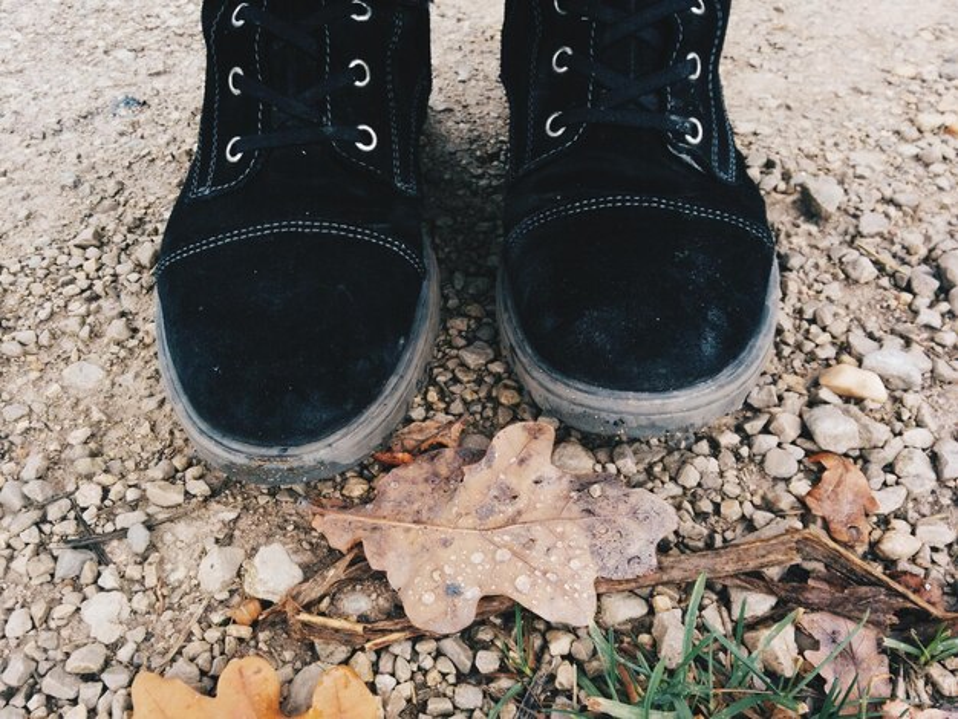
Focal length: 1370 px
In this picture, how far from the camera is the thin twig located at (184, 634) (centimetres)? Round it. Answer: 46 cm.
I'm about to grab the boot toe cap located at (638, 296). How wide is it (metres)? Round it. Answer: 0.09 m.
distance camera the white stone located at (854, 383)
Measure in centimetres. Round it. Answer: 52 cm.
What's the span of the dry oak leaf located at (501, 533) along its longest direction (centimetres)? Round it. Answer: 12 cm.
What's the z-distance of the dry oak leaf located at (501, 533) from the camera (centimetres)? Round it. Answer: 46 cm.
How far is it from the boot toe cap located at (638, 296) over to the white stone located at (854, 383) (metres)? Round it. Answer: 0.10 m.
